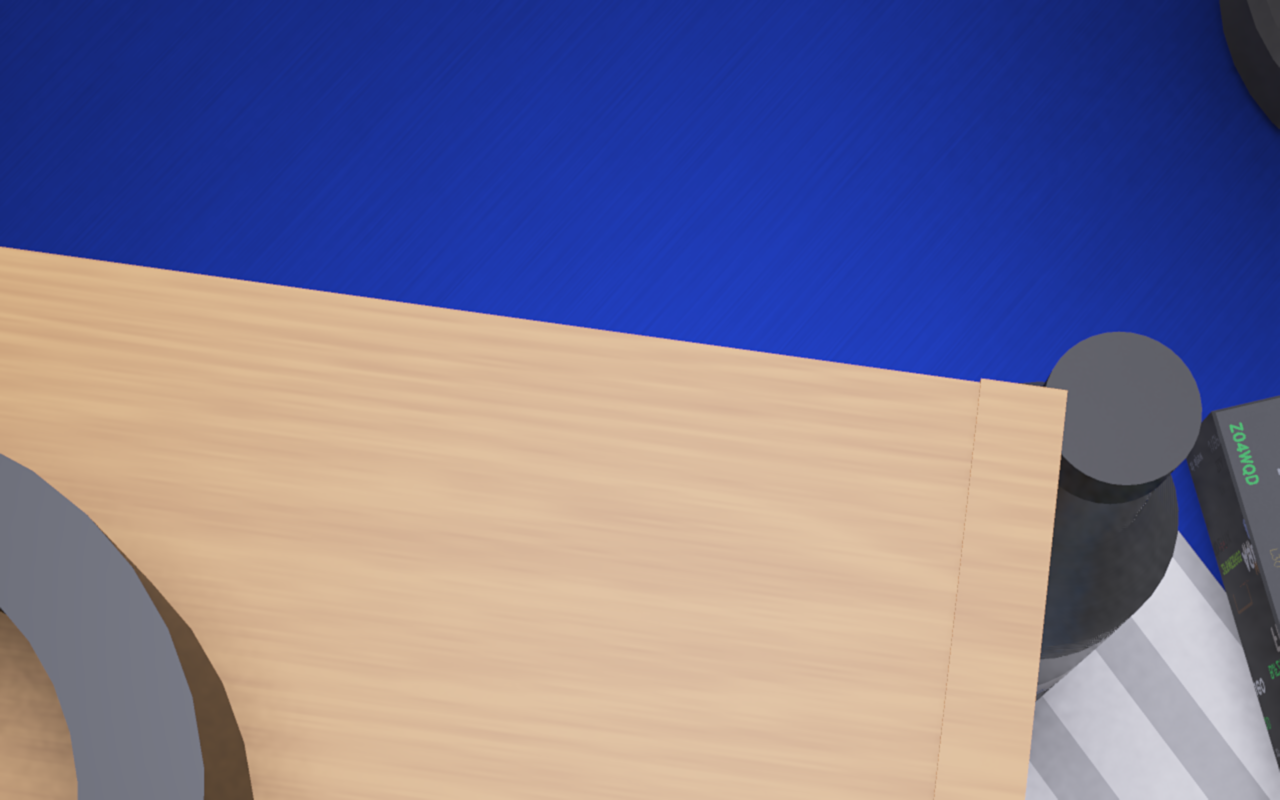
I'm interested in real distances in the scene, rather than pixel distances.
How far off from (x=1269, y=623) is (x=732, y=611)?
33.5 centimetres

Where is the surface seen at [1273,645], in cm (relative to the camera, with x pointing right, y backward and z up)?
(16.7, -68.4, -6.5)

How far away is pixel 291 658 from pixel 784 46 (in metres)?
0.41

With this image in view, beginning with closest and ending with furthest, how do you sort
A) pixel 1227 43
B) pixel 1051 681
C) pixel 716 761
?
pixel 716 761 → pixel 1051 681 → pixel 1227 43

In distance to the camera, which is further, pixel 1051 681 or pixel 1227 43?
pixel 1227 43

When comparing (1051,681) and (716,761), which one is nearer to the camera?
(716,761)

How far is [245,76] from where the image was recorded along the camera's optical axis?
2.477ft

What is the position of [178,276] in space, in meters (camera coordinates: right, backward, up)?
(-0.071, -0.397, 0.019)

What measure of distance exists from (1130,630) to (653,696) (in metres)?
0.36

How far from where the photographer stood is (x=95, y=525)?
13.33 inches

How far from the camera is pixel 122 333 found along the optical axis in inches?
15.56

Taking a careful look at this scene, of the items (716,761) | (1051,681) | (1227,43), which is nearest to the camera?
(716,761)

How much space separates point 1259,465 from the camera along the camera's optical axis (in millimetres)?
687

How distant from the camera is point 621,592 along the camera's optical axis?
0.39m

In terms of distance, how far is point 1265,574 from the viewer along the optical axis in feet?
2.23

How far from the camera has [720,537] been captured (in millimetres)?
388

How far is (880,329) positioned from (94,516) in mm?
382

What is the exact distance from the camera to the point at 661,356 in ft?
1.29

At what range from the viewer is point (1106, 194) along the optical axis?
2.454ft

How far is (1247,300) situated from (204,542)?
429mm

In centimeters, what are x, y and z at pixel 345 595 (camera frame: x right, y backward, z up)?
(-4.4, -38.5, -2.9)

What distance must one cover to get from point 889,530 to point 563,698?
0.06 meters

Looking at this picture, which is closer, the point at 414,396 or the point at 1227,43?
the point at 414,396
